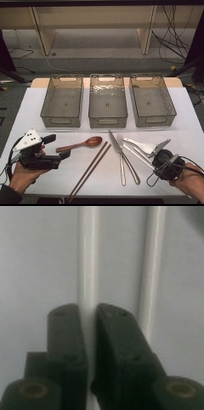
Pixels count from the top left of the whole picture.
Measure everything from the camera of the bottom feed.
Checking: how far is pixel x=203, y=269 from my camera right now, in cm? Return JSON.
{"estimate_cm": 15.6}
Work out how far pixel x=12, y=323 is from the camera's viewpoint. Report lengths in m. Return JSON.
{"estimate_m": 0.141}
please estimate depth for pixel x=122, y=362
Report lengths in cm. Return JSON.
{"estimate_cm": 7.5}
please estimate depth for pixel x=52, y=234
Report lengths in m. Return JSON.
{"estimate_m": 0.144}
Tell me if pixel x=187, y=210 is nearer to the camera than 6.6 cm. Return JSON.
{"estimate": false}
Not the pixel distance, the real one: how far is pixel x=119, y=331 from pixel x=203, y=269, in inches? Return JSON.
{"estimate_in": 3.2}
